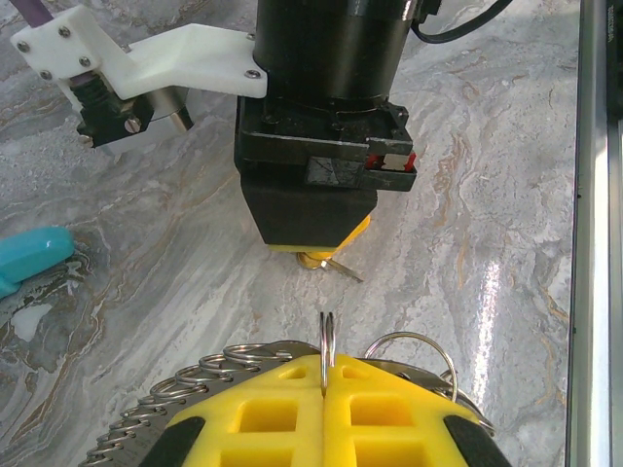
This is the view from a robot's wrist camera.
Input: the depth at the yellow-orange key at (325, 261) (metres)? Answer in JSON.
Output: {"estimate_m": 0.227}
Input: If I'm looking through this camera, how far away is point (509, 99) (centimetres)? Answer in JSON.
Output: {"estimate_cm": 28.3}
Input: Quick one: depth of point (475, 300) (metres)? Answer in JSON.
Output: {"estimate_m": 0.219}
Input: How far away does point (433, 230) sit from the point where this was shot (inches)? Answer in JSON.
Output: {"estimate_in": 9.4}
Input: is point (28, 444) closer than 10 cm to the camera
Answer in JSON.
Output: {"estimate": false}
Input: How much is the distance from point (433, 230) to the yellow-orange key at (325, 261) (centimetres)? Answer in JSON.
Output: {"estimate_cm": 7.1}
